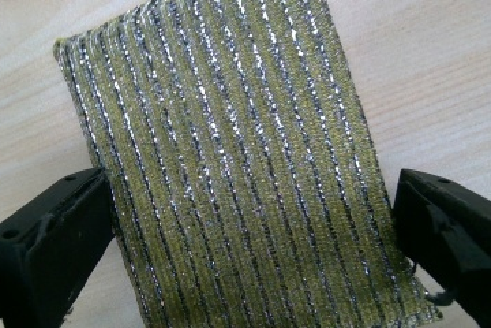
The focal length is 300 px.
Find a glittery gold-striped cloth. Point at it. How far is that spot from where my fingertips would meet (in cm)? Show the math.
Where the fingertips would meet: pixel (250, 183), depth ≈ 11.4 cm
Glittery gold-striped cloth: pixel (209, 81), depth ≈ 9.2 cm
Forward = object depth - fingertip depth = 9.2 - 11.4 = -2.2 cm
Right of the fingertips ≈ -1.4 cm
Down from the fingertips ≈ -3.3 cm
Total distance = √(forward² + right² + down²) = √((-2.2)² + (-1.4)² + (-3.3)²) = 4.2 cm
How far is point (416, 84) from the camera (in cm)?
11.0
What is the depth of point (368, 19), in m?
0.110
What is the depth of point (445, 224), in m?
0.071
